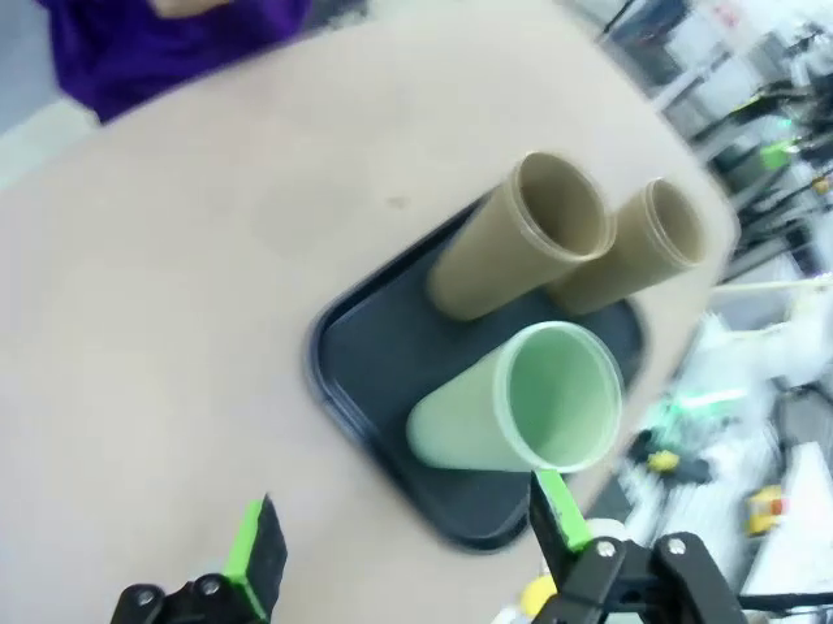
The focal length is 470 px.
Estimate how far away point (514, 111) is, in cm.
54.4
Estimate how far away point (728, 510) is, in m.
0.72
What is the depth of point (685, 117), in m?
2.28
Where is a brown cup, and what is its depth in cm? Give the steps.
Location: (560, 207)
Edge pixels: (479, 209), (551, 281)
Size in pixels = sqrt((551 - 479)**2 + (281 - 209)**2) = 102 px
Physical size ~ 7.3 cm
Depth = focal length * physical size / size in pixels = 470 * 7.3 / 102 = 33.6 cm
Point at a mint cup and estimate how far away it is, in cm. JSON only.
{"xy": [536, 406], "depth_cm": 33.5}
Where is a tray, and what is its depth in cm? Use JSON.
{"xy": [383, 347], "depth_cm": 39.5}
